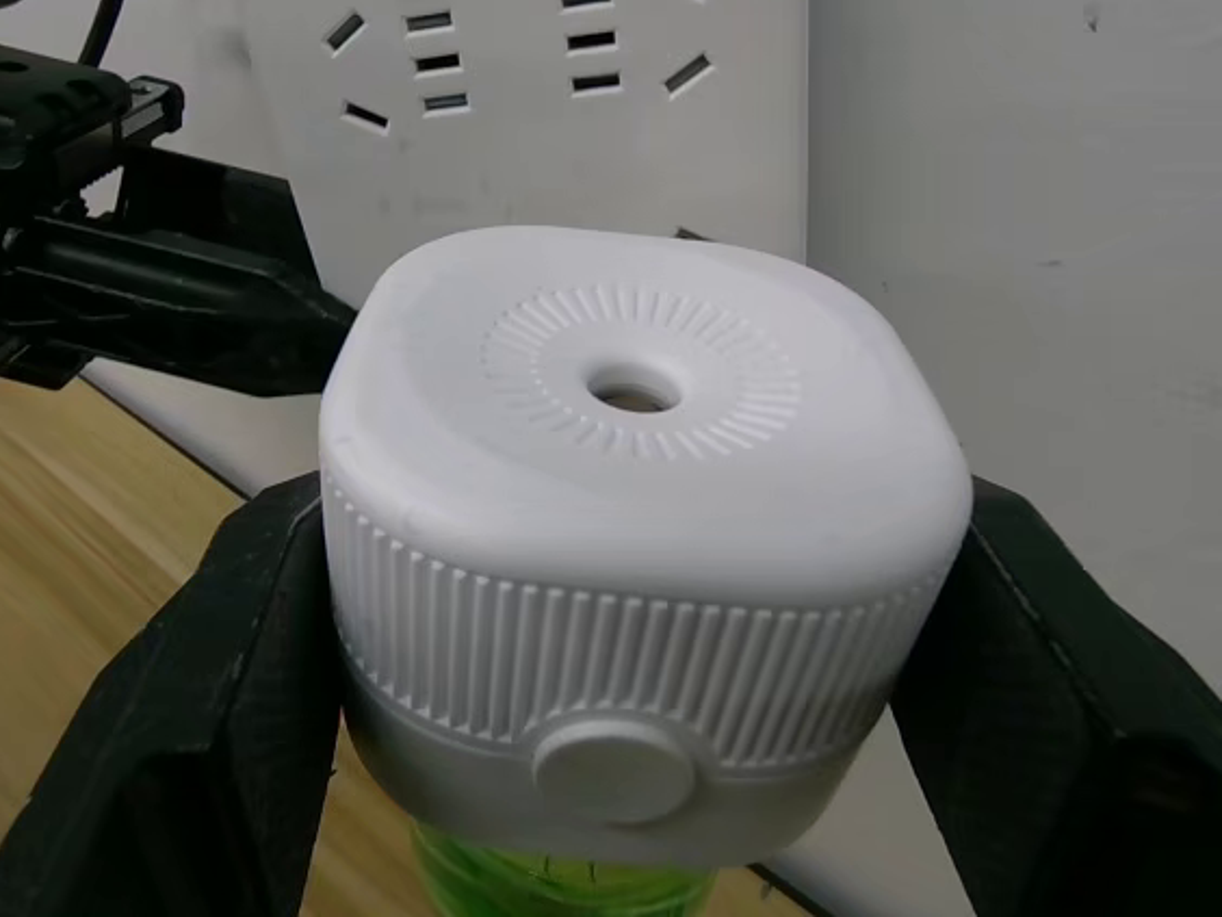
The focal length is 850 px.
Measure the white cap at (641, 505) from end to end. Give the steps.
Actual span ≈ 6.4 cm
Endpoints: (608, 860), (666, 241)
Span in pixels = √((666 − 608)² + (860 − 241)²) = 622 px
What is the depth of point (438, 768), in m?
0.074
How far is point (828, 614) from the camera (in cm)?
6.3
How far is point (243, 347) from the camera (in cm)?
13.8
